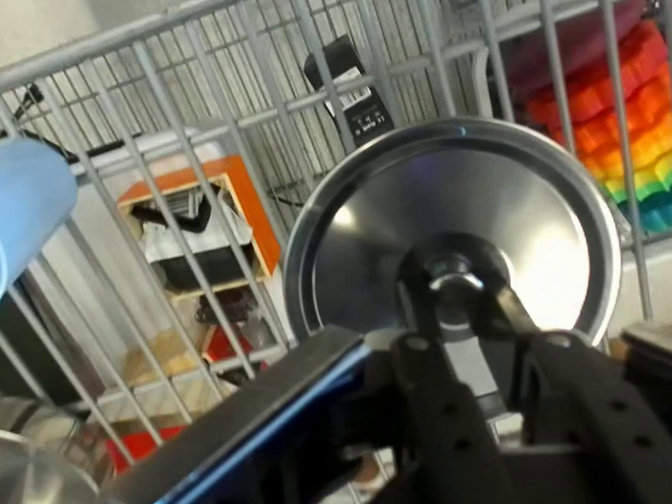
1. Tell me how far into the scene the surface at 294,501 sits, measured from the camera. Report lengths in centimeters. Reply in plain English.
That's 10 centimetres.
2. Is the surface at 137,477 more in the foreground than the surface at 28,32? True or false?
True.
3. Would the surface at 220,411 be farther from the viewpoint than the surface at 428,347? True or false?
False.
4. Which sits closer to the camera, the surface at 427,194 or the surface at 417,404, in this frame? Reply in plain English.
The surface at 417,404 is nearer the lens.
